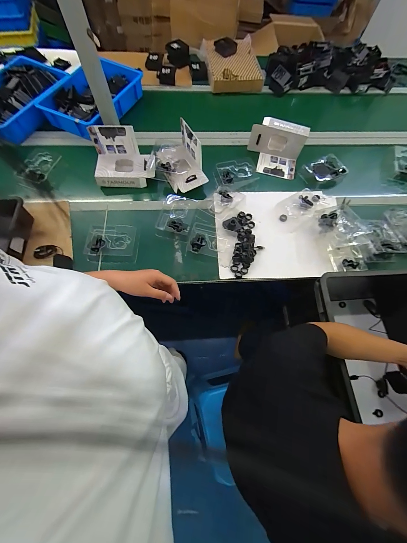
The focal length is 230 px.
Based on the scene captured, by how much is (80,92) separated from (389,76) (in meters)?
1.56

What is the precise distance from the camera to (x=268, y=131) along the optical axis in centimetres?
91.5

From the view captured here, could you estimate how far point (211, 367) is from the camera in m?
1.35

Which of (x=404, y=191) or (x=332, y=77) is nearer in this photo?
(x=404, y=191)

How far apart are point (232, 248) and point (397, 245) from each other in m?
0.55

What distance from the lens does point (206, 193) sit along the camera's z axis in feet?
2.84

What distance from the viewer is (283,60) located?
3.840 feet

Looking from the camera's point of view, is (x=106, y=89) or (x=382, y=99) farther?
(x=382, y=99)

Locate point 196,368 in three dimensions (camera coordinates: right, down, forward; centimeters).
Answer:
(-4.5, 57.7, 134.3)

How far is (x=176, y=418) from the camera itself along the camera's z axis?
52.5cm

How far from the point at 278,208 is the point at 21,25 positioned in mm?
2251

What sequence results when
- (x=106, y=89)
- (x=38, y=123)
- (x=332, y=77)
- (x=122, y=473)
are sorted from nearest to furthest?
(x=122, y=473) → (x=106, y=89) → (x=38, y=123) → (x=332, y=77)

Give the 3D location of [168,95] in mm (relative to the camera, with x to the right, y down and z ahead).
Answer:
(-181, -914, 1175)

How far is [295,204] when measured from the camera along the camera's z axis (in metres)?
0.87

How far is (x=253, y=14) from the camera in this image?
65.94 inches

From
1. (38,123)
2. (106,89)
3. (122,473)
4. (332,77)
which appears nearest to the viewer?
(122,473)

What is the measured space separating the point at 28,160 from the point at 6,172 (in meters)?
0.09

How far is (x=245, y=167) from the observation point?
36.43 inches

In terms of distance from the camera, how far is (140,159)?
0.91 metres

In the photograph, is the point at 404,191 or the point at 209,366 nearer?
the point at 404,191

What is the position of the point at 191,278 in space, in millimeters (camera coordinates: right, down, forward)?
(-41, 23, 762)

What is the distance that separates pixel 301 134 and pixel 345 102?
664 mm

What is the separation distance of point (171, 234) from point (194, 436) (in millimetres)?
934
